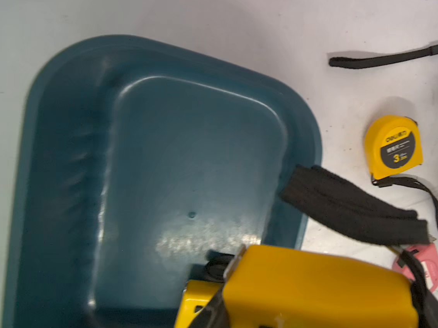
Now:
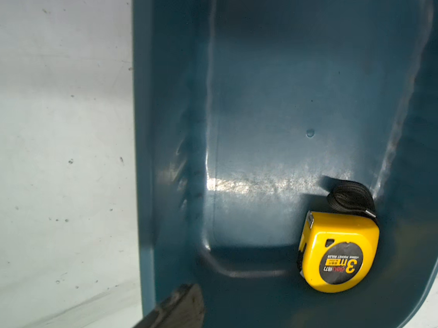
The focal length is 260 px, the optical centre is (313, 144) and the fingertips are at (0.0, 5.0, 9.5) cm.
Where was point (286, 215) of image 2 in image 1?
[170, 282]
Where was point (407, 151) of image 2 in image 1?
[274, 233]
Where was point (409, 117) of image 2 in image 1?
[275, 204]
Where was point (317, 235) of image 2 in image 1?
[186, 302]
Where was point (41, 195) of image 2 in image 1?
out of view
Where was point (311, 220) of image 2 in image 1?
[184, 288]
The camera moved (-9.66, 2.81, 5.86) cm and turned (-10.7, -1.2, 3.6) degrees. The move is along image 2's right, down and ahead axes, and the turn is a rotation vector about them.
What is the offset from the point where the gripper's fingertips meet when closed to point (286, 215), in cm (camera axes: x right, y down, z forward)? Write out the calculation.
In image 1: (170, 282)
Lens distortion: small
Without the rotation = (170, 282) rotated by (10.7, 1.2, -3.6) degrees = (194, 231)
Disparity in x = 194 - 286 = -92 px
Pixels from centre = 194 - 313 = -119 px
Depth = (focal length · move right - pixels from centre · move ahead) / disparity = (260 · (-9.66) - (-119) · 5.86) / (-92) = (-2511.6 - (-697.34)) / (-92) = -1814.26 / (-92) = 19.7 cm
Right of the camera ≈ -2.0 cm
Down from the camera ≈ 5.0 cm
From the fingertips = (right, down, depth) - fingertips = (-2.0, 5.0, 19.7) - (0.0, 5.0, 9.5) = (-2.0, 0.0, 10.2) cm
Between the fingers? no
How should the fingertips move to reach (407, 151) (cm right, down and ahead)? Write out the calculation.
In image 1: (274, 233)
Lens distortion: small
Without the rotation = (274, 233) rotated by (10.7, 1.2, -3.6) degrees = (285, 183)
Disparity in x = 285 - 407 = -122 px
Pixels from centre = 285 - 313 = -28 px
Depth = (focal length · move right - pixels from centre · move ahead) / disparity = (260 · (-9.66) - (-28) · 5.86) / (-122) = (-2511.6 - (-164.08)) / (-122) = -2347.52 / (-122) = 19.2 cm
Right of the camera = (x - centre x) · depth / focal length = (407 - 313) · 19.2 / 260 = 6.9 cm
Down from the camera = (y - centre y) · depth / focal length = (151 - 144) · 19.2 / 260 = 0.5 cm
From the fingertips = (right, down, depth) - fingertips = (6.9, 0.5, 19.2) - (0.0, 5.0, 9.5) = (6.9, -4.5, 9.7) cm
Between the fingers? no
